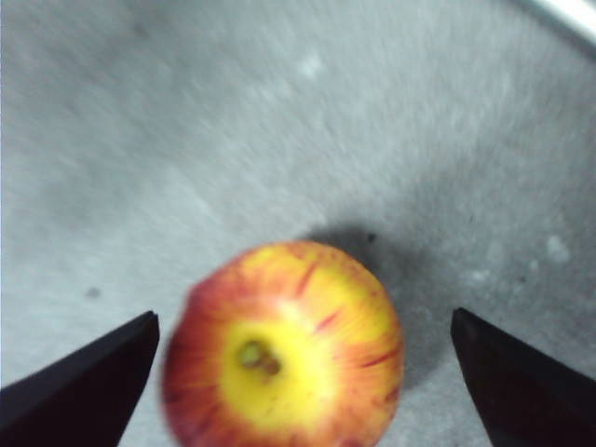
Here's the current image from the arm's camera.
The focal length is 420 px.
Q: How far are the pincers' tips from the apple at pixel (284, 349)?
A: 2.1cm
